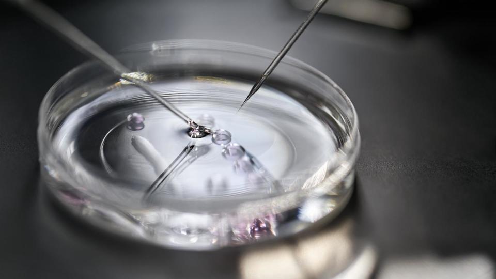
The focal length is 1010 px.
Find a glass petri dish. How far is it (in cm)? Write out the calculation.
Pixel: (205, 171)
Edge pixels: (40, 140), (358, 151)
Size in the image = √((358 − 40)² + (151 − 140)²) = 318 px
Physical size ≈ 5.9 cm
Depth = focal length × physical size / size in the image = 1010 × 5.9 / 318 = 18.7 cm
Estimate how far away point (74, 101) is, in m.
0.199
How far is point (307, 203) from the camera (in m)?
0.171
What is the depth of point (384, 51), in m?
0.237
